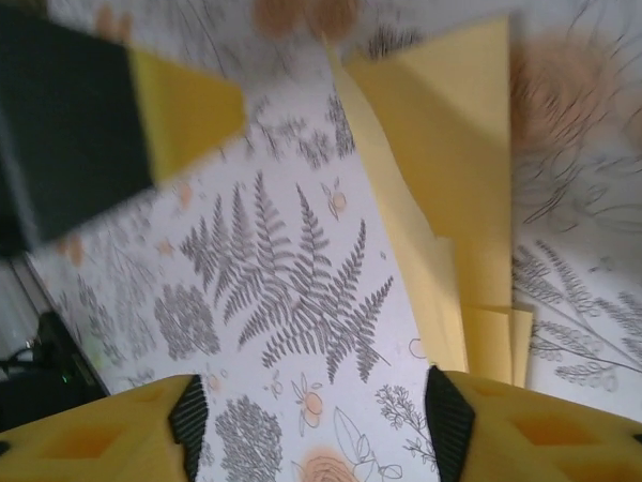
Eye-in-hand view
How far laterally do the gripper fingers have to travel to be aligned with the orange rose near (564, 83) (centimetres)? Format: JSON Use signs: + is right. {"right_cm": 8.3}
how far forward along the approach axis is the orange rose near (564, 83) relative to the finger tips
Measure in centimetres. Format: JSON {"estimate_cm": 7.5}
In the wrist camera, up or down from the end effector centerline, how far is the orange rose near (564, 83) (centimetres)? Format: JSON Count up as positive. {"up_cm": 5.9}
